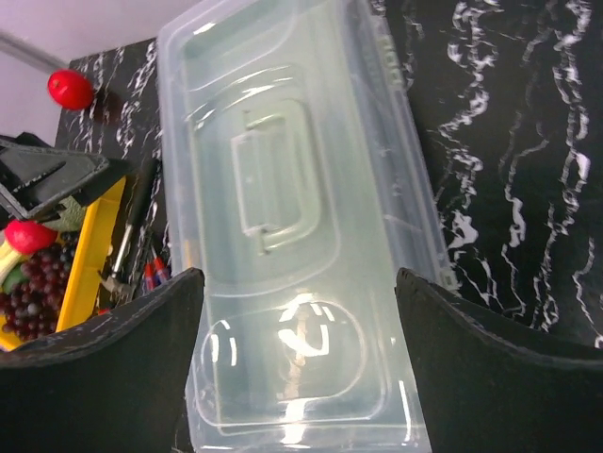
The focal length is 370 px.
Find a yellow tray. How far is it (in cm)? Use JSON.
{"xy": [89, 255], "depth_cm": 64.2}
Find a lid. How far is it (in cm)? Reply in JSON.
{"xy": [283, 236], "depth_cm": 27.1}
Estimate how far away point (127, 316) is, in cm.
9.4
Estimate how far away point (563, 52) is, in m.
0.394
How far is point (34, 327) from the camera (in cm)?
66.8
